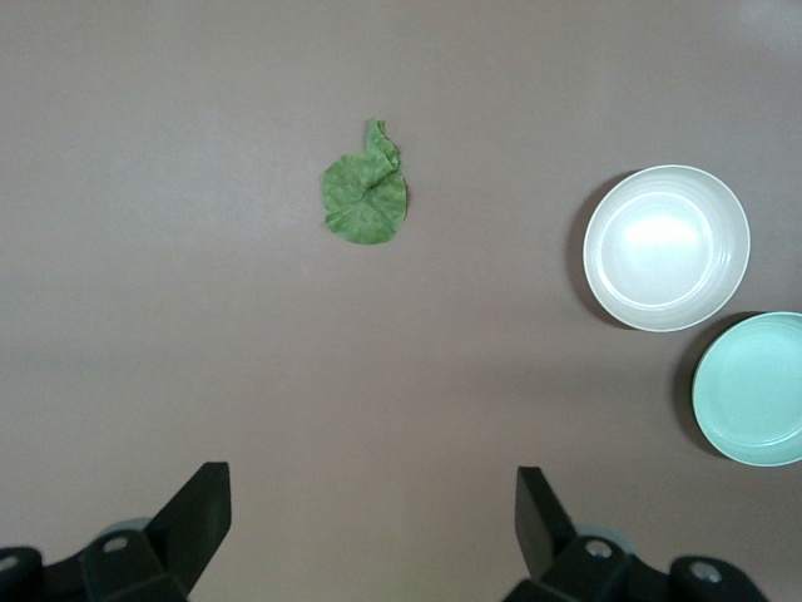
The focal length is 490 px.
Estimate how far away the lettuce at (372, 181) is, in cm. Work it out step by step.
Physical size: about 10.2 cm
Opposite edges: (322, 188), (405, 178)
Size in pixels = sqrt((405 - 322)^2 + (188 - 178)^2) = 84 px
Distance = focal length * physical size / size in pixels = 490 * 10.2 / 84 = 59.5 cm
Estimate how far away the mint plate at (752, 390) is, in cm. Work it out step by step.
Physical size: about 18.8 cm
Opposite edges: (746, 319), (746, 464)
Size in pixels = 464 - 319 = 145 px
Distance = focal length * physical size / size in pixels = 490 * 18.8 / 145 = 63.5 cm
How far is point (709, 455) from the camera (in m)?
0.635
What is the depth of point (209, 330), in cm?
61.8
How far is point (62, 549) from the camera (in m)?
0.660
